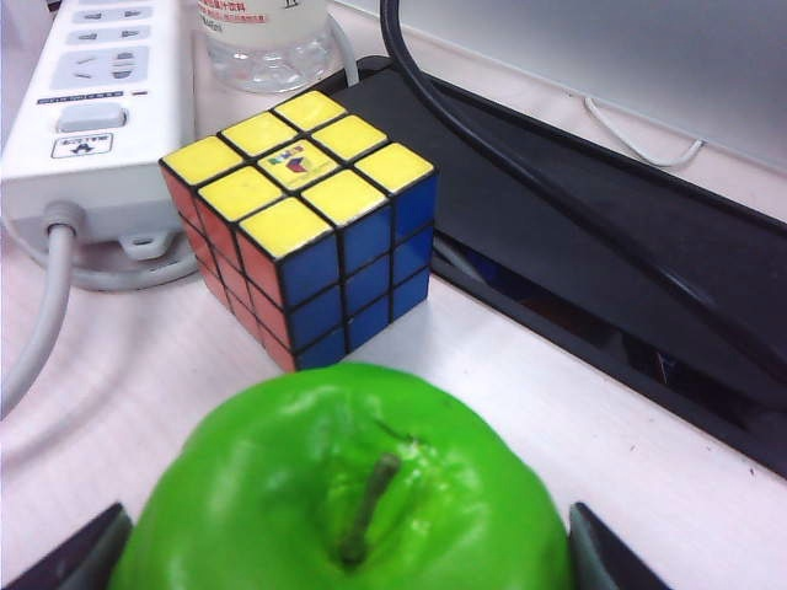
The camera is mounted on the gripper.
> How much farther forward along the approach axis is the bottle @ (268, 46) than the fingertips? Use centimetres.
I'd say 22.9 centimetres.
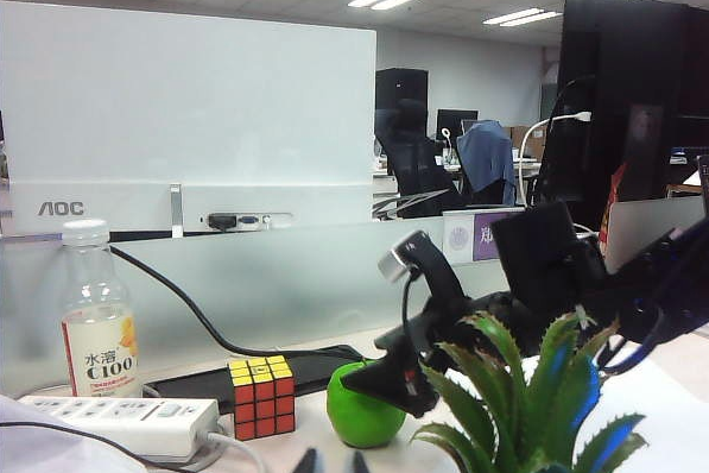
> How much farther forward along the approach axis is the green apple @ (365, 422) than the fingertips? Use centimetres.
I'd say 28.2 centimetres.
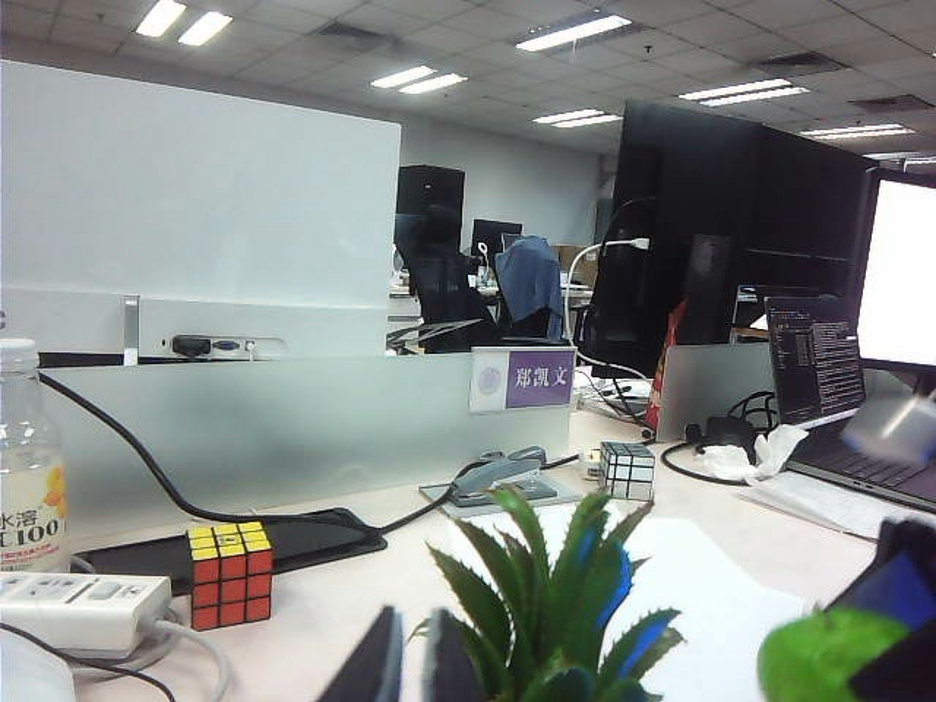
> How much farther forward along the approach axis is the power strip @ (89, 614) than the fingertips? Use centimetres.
I'd say 23.1 centimetres.
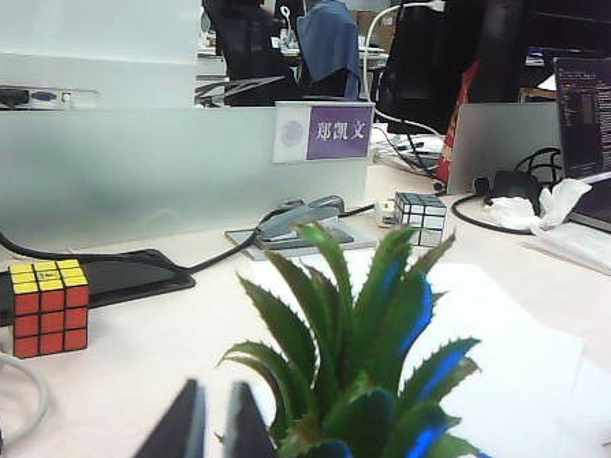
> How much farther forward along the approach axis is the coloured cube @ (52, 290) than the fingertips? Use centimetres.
I'd say 31.2 centimetres.
